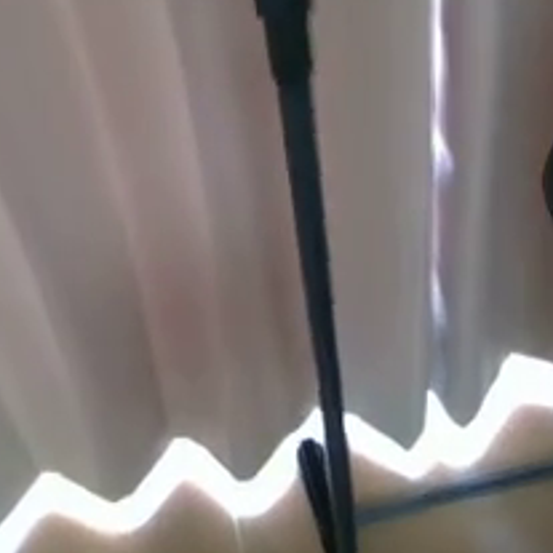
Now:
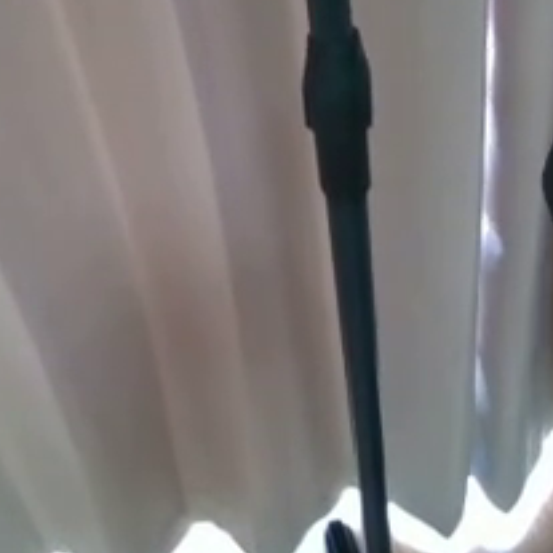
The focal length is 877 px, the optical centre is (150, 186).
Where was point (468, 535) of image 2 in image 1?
[428, 450]
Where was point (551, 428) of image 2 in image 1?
[510, 352]
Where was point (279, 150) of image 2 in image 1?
[247, 71]
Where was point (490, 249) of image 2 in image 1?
[442, 165]
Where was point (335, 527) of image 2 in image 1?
[307, 445]
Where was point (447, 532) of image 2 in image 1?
[407, 446]
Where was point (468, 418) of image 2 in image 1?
[426, 334]
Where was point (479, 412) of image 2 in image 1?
[436, 328]
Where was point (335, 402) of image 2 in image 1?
[305, 321]
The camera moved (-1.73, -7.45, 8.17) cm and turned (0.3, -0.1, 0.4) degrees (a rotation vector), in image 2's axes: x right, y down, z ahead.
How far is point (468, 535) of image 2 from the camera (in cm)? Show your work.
Match in image 1: (428, 450)
Lens distortion: too large to triangulate
Depth ~ 107.2 cm
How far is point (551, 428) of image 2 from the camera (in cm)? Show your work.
Match in image 1: (510, 352)
Lens distortion: too large to triangulate
Depth ~ 109.9 cm
